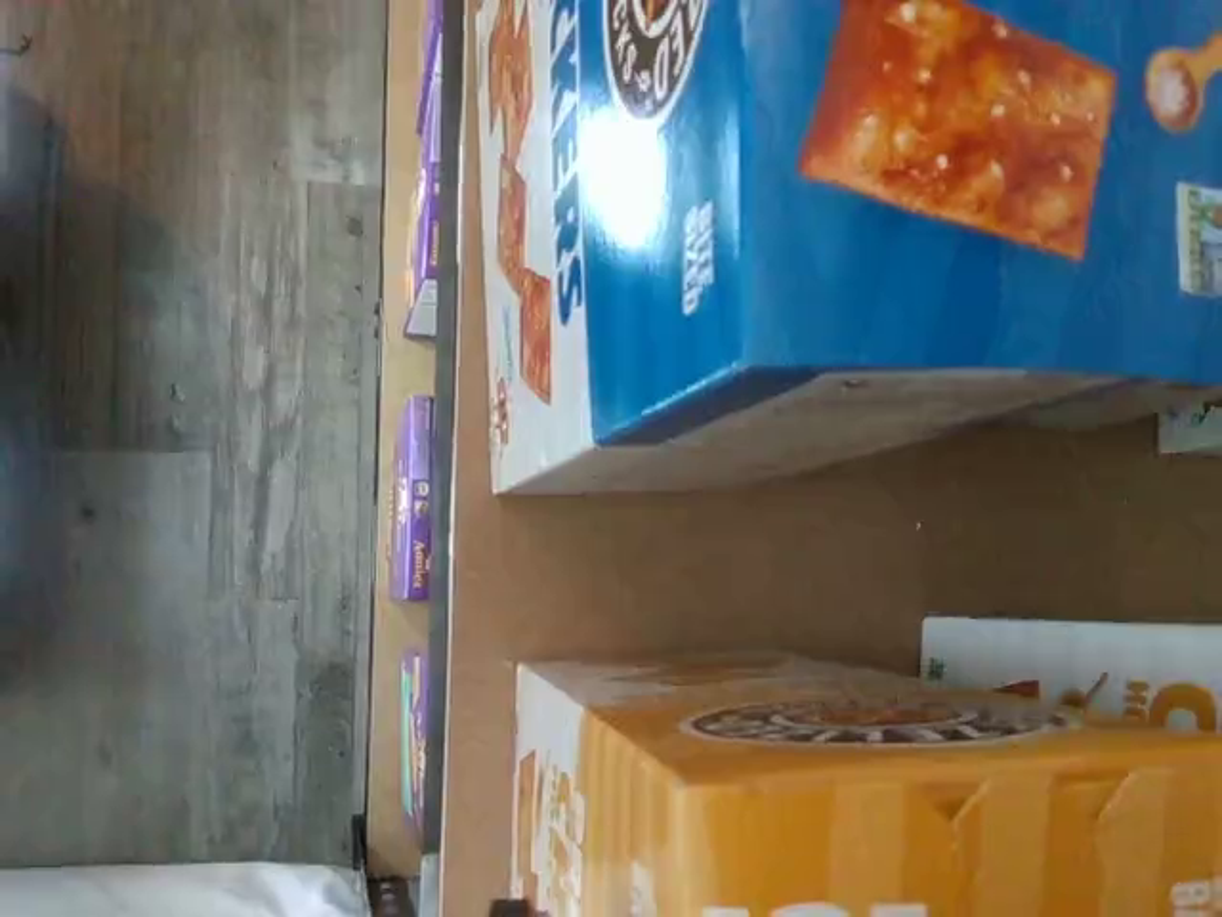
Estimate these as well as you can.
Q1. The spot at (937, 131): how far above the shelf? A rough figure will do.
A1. 9 inches

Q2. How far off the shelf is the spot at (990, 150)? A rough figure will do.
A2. 9 inches

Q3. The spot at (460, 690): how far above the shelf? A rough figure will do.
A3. 0 inches

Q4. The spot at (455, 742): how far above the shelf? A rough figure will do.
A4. 0 inches

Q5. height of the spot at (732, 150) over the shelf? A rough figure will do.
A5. 8 inches

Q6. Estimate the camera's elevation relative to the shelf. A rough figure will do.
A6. 13 inches

